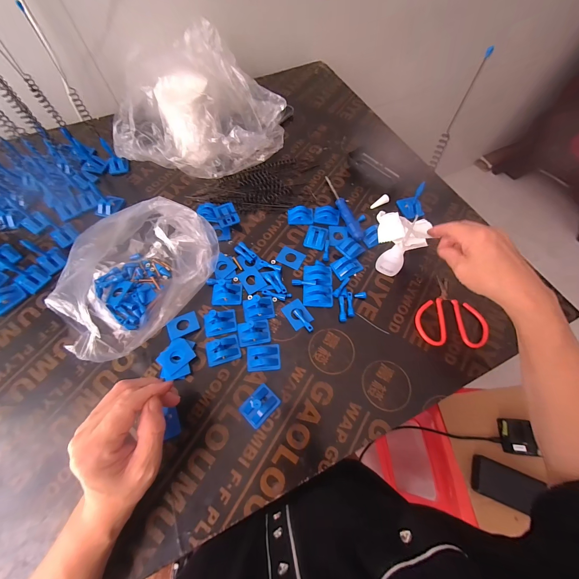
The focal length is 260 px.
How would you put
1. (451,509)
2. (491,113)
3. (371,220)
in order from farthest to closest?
(491,113), (451,509), (371,220)

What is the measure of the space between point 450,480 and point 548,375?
48.4cm

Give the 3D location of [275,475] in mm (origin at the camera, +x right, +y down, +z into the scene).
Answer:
(-16, 214, 300)

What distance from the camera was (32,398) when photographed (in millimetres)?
334

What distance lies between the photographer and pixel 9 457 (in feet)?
0.998

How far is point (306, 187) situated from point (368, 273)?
21.3 centimetres

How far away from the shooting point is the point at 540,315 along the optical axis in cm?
26.4

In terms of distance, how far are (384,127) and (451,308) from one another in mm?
423

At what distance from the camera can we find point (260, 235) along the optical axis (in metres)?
0.448

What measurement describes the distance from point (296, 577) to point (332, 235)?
40.5 centimetres

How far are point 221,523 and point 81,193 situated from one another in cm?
54.9

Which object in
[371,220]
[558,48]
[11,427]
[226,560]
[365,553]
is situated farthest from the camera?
[558,48]

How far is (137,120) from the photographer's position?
0.439 metres

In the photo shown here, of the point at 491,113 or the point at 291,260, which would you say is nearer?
the point at 291,260

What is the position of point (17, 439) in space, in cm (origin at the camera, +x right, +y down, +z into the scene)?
(-32.6, 18.0, 31.2)

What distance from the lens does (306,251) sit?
43.1 cm

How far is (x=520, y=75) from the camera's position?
129.2 centimetres

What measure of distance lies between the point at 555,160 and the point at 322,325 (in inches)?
74.25

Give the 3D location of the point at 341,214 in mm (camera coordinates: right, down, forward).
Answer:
(91, -131, 457)

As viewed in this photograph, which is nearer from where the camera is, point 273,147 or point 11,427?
point 11,427

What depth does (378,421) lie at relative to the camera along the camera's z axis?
324 millimetres

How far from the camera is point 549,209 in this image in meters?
1.416

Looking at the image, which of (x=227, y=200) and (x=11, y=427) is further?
(x=227, y=200)
